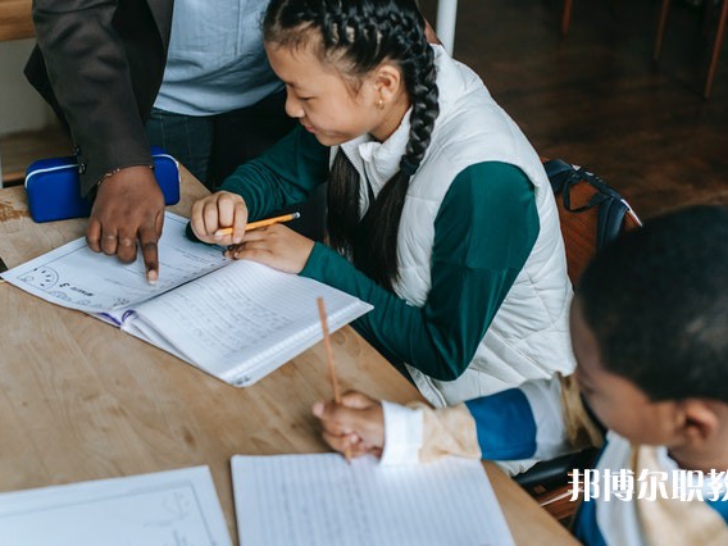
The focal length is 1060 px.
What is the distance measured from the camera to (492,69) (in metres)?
4.52

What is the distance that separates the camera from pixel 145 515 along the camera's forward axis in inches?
42.7

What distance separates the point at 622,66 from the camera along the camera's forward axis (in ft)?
15.3

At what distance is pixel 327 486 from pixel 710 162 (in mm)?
3026

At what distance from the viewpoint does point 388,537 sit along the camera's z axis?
3.48 ft

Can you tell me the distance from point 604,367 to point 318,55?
671mm

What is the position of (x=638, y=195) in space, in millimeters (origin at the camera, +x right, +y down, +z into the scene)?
(918, -259, 3531)

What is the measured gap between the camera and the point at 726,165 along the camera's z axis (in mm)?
3769

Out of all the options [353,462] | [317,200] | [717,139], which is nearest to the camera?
[353,462]

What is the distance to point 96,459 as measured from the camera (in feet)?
3.85

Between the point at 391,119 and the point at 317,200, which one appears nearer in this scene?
the point at 391,119

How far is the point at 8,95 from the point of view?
2.94 m

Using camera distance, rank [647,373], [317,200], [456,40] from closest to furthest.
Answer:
[647,373] < [317,200] < [456,40]

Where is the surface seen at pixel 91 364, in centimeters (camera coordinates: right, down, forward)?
(-34, 11, 133)

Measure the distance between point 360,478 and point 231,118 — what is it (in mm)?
1115

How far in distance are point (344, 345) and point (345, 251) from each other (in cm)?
43

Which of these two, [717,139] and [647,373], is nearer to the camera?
[647,373]

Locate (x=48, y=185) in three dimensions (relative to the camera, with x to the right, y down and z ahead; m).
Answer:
(-0.49, -0.14, 1.64)

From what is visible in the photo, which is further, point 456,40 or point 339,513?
point 456,40

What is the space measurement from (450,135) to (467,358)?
1.04 ft

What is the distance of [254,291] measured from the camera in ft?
4.77

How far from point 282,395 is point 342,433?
14cm

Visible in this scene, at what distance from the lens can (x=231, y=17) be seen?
1.91m
